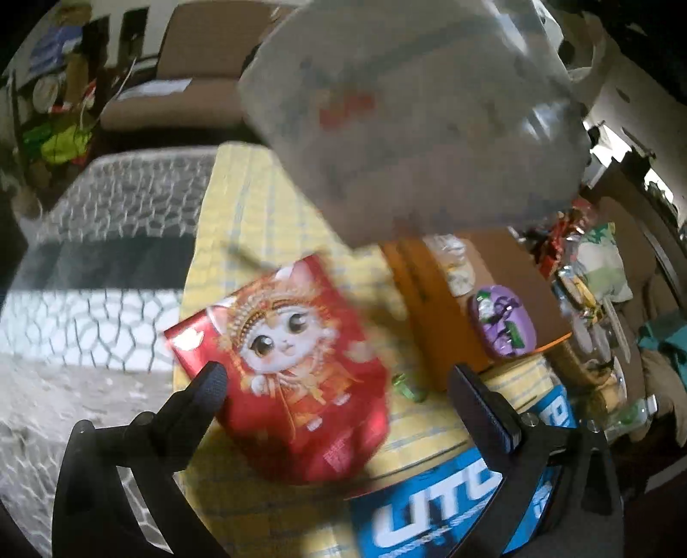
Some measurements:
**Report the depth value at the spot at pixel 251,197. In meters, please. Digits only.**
0.39

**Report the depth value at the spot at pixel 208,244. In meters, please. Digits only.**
0.31

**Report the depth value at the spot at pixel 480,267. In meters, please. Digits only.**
0.47

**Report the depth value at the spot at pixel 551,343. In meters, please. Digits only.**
0.26

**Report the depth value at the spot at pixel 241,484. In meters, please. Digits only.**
0.17

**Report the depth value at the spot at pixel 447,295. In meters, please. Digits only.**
0.26

